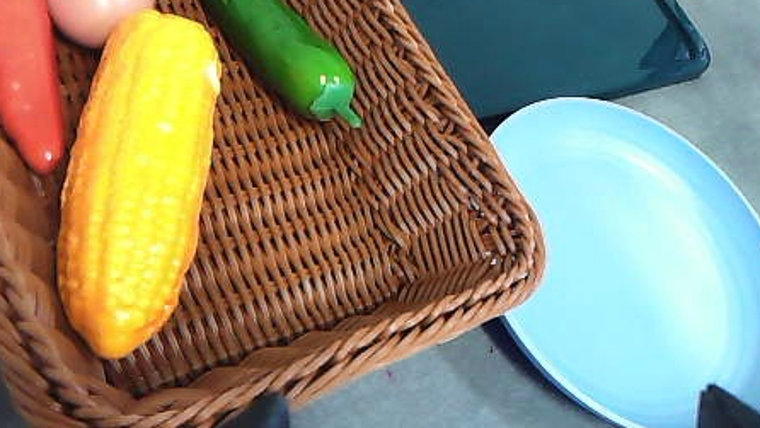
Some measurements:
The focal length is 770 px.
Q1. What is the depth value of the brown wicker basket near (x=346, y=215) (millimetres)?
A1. Close to 351 mm.

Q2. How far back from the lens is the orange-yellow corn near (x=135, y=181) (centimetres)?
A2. Depth: 26.6 cm.

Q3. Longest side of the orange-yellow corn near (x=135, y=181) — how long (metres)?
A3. 0.131 m end to end.

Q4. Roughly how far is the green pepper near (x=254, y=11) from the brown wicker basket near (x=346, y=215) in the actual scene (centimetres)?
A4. 10.1 cm or so.

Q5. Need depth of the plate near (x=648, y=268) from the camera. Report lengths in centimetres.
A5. It's 43.0 cm away.

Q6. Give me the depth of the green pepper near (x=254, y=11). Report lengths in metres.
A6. Estimated at 0.351 m.

